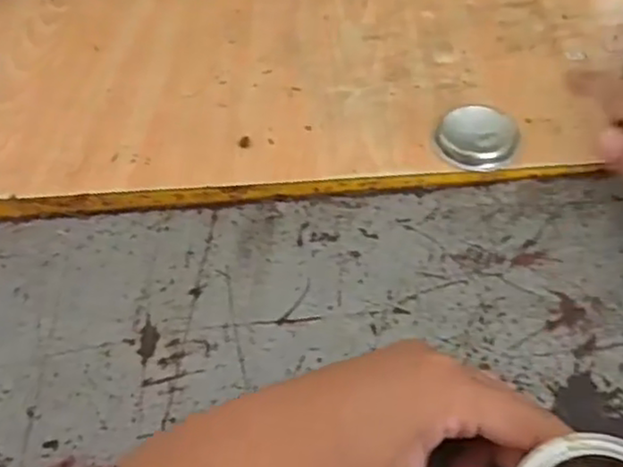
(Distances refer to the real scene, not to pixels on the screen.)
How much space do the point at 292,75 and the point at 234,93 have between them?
0.127 feet

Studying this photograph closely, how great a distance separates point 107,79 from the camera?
0.45m

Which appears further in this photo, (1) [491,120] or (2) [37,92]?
(2) [37,92]

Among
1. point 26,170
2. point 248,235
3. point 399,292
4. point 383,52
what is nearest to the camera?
point 399,292

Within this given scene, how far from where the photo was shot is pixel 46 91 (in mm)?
449

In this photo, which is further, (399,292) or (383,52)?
(383,52)

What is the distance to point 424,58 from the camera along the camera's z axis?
433 mm

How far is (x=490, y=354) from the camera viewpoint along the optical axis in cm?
30.1

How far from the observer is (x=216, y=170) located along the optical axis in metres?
0.39

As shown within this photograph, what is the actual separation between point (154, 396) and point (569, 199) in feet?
0.75

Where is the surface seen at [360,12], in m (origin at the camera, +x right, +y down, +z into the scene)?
(0.035, -0.156, 0.475)

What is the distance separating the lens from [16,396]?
0.32m

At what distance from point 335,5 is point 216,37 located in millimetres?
87

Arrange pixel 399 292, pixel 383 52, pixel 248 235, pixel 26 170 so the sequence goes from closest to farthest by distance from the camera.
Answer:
pixel 399 292
pixel 248 235
pixel 26 170
pixel 383 52

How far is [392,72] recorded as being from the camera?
42.6cm

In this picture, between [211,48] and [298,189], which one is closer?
[298,189]

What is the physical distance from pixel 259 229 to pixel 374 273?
0.224 ft

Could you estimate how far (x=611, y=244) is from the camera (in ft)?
1.08

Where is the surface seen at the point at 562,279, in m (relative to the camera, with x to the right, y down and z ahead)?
(0.122, 0.022, 0.321)

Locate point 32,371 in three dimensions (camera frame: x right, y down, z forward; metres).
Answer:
(-0.124, 0.062, 0.327)

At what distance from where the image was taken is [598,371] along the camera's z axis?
28.8cm

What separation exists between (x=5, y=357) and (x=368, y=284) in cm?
17.1

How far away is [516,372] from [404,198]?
114 millimetres
